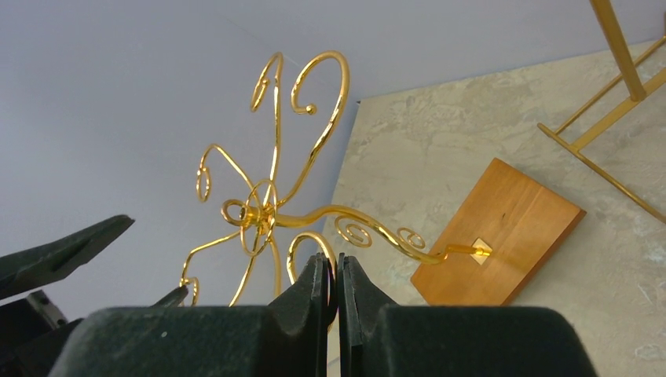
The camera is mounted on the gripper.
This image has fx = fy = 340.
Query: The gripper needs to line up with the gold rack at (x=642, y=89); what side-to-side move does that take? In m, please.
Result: Right by 0.295 meters
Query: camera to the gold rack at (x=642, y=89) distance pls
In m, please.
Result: Around 0.322 meters
